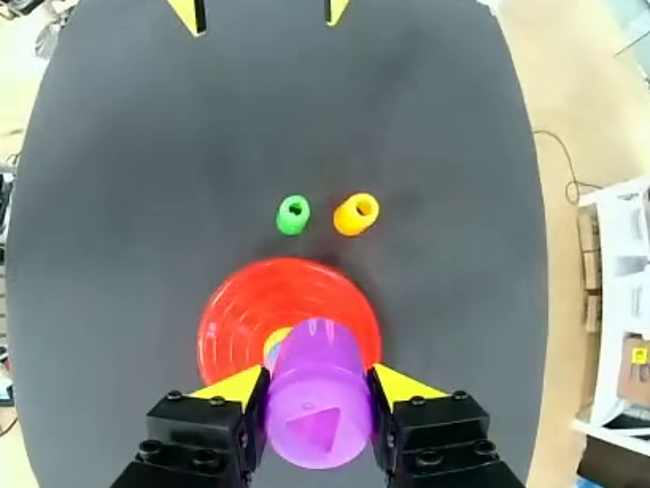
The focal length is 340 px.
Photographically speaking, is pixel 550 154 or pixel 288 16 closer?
pixel 288 16

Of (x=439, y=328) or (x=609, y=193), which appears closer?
(x=439, y=328)

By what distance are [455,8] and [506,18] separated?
158.9 centimetres

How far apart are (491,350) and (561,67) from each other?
1.967 meters

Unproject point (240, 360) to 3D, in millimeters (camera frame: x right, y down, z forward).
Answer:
(-75, 103, 279)

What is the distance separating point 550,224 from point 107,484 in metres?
1.639

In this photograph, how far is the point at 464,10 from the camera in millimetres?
405

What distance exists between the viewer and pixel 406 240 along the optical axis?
338 mm

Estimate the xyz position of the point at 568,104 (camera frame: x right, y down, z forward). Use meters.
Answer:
(1.315, -0.770, 1.357)

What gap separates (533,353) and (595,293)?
1303mm

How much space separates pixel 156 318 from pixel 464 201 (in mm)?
349

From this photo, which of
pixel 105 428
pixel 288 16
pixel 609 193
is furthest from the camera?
pixel 609 193

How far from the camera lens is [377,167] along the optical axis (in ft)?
1.129

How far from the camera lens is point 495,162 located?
36.6 centimetres

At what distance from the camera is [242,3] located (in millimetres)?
351

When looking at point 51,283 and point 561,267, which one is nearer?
point 51,283

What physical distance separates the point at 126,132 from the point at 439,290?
38.2 cm

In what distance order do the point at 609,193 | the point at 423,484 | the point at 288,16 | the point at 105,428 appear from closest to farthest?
the point at 423,484
the point at 105,428
the point at 288,16
the point at 609,193

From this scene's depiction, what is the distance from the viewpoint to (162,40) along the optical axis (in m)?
0.331

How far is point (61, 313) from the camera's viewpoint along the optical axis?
0.278 m

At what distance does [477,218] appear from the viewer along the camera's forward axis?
0.353 metres

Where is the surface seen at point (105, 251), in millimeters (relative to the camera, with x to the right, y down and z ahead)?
(-227, 7, 295)

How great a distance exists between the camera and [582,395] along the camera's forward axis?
1.172m
